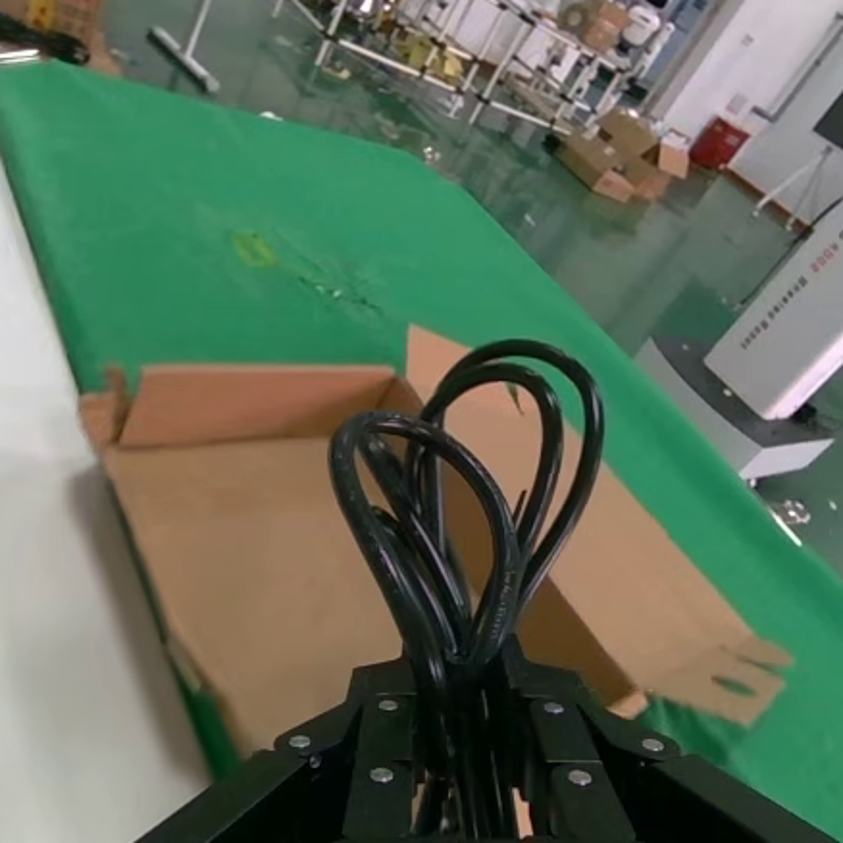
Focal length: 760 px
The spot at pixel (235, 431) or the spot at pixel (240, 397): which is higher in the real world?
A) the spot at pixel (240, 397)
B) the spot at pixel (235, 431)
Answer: A) the spot at pixel (240, 397)
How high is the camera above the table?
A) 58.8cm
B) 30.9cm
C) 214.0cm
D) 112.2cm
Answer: B) 30.9cm
